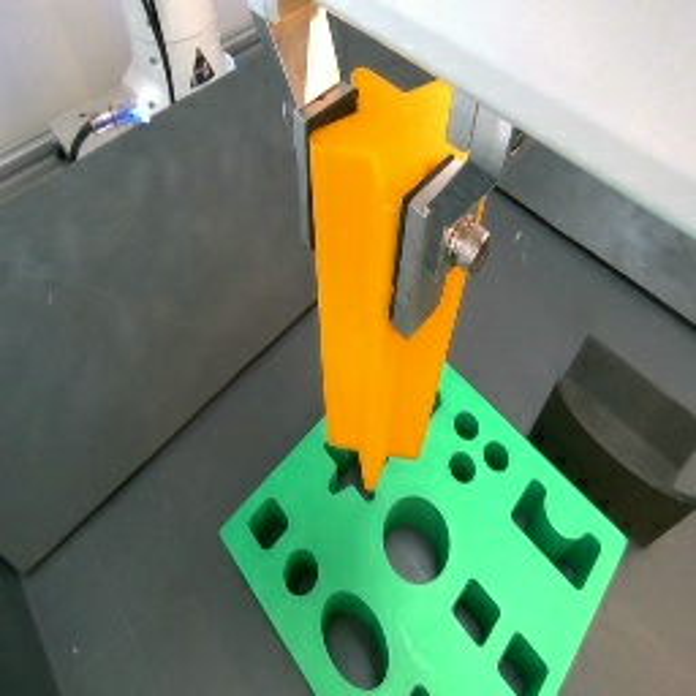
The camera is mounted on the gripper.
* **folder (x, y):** Folder not found
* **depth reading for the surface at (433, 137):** 5.2 inches
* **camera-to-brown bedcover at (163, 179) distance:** Not in this picture
